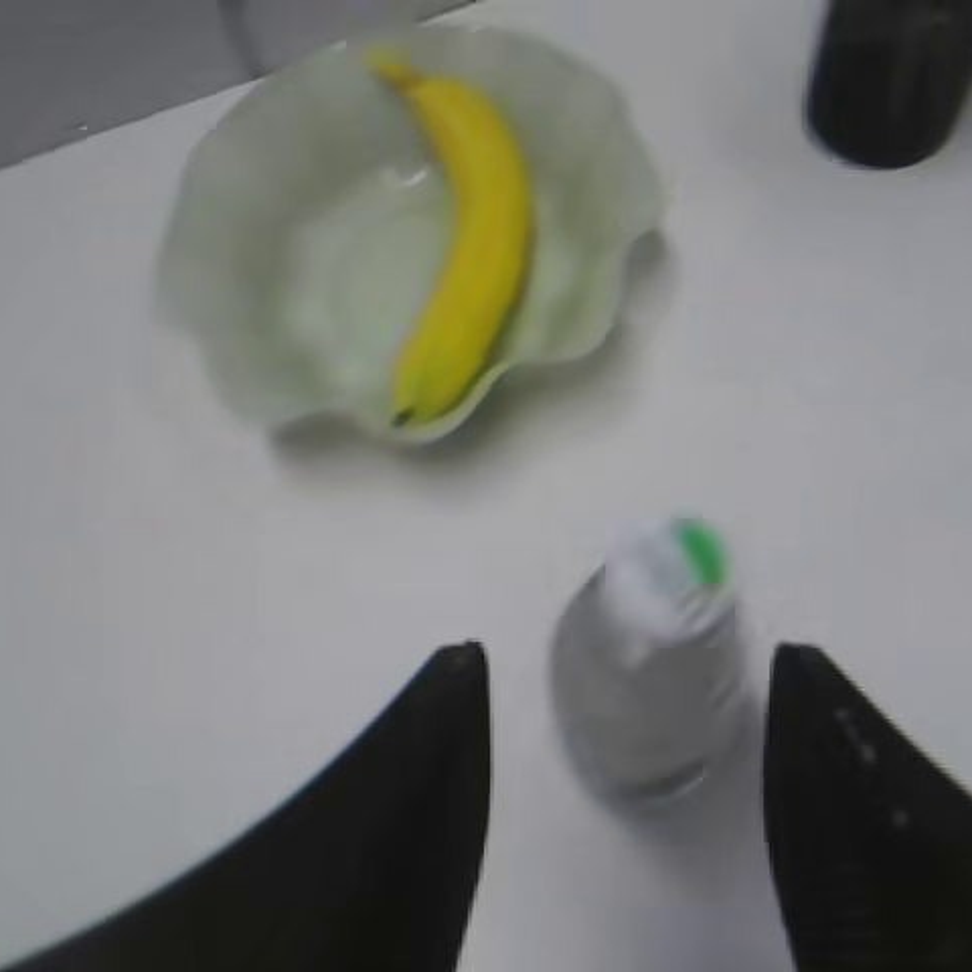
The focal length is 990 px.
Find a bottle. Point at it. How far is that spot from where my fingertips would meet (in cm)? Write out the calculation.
Where the fingertips would meet: at (628, 742), depth ~ 12.0 cm
Bottle: at (649, 667), depth ~ 25.1 cm
Ahead = object depth - fingertip depth = 25.1 - 12.0 = 13.1 cm
Right of the fingertips ~ 0.8 cm
Down from the fingertips ~ 2.0 cm
Total distance = sqrt(ahead**2 + right**2 + down**2) = sqrt(13.1**2 + 0.8**2 + 2.0**2) = 13.3 cm
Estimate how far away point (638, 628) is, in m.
0.23
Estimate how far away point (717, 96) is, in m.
0.52
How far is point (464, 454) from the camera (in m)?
0.43
